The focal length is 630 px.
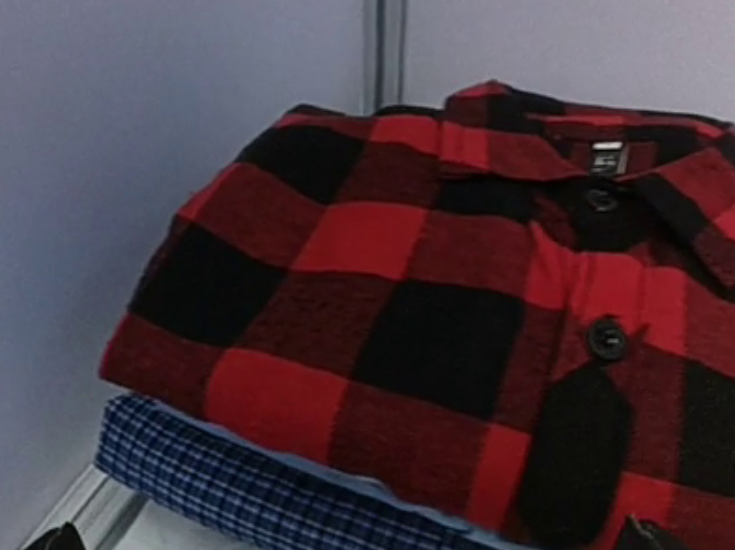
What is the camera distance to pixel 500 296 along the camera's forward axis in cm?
17.4

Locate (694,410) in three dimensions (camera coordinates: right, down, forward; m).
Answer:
(0.085, 0.036, 0.147)

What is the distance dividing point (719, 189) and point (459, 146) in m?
0.106

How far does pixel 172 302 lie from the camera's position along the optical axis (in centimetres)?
19.1

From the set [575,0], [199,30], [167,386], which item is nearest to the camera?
[167,386]

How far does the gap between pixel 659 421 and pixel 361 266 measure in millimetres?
99

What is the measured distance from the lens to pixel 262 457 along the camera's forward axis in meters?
0.211

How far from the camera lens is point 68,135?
0.235 meters

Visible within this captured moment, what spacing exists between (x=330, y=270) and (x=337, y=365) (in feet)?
0.119

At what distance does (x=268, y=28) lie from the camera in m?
0.373

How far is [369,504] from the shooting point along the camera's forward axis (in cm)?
19.6

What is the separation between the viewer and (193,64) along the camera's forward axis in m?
0.306

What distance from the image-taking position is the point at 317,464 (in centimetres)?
17.1

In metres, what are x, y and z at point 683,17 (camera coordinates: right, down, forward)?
(0.251, -0.198, 0.425)

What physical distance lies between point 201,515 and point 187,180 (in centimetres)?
18.5

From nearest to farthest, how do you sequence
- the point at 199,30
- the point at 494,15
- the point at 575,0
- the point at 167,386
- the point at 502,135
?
the point at 167,386, the point at 502,135, the point at 199,30, the point at 575,0, the point at 494,15

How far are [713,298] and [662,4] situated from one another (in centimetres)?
35.0

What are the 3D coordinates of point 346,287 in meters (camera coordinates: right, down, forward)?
(-0.006, 0.004, 0.190)

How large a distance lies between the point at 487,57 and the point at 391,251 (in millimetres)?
377

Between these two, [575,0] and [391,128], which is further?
[575,0]

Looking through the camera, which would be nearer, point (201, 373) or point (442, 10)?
point (201, 373)

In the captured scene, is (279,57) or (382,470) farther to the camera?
(279,57)

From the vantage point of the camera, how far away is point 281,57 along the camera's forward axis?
15.67 inches
